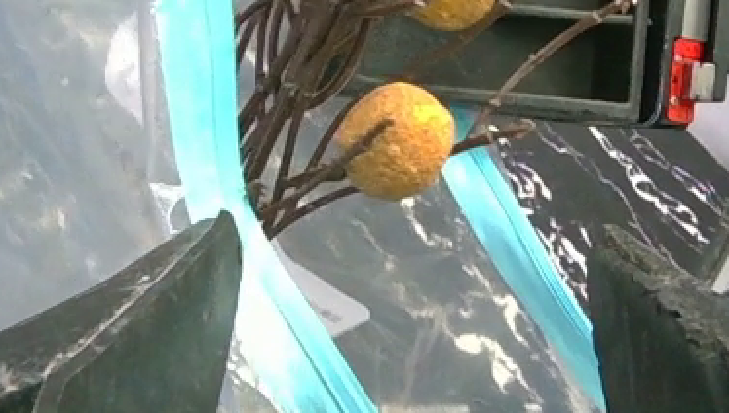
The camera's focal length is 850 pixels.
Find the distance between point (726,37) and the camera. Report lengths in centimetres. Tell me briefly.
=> Its depth is about 19.0 cm.
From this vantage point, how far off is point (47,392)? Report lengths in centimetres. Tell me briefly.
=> About 8.0 cm from the camera.
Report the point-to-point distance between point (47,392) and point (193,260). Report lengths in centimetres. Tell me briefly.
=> Around 4.6 cm.
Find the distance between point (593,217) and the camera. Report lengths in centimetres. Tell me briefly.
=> About 65.0 cm from the camera.
